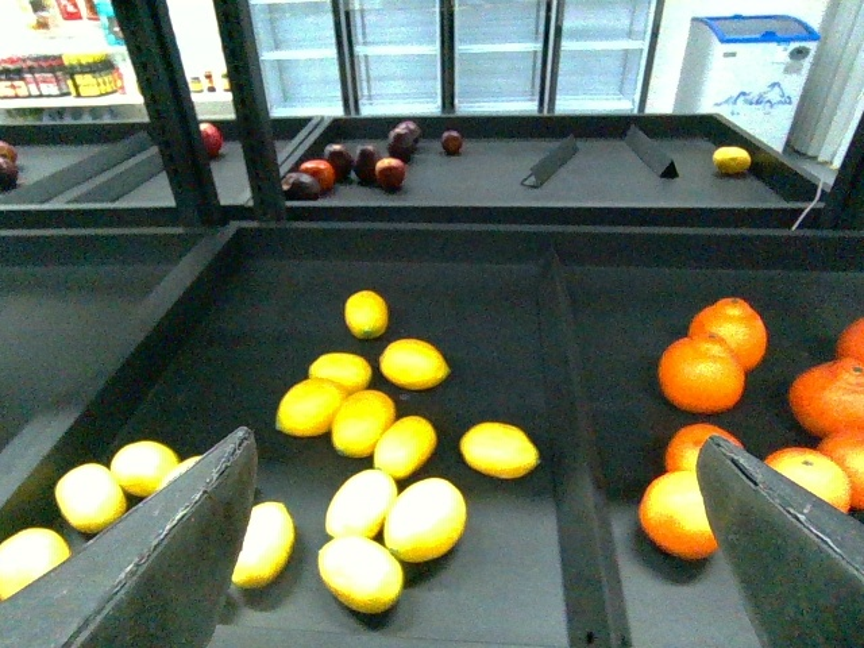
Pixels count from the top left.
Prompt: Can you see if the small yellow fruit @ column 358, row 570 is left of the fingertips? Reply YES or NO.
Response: YES

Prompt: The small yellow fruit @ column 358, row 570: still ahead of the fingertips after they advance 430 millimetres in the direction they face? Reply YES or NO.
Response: NO

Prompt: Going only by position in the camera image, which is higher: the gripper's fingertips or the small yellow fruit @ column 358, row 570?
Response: the gripper's fingertips

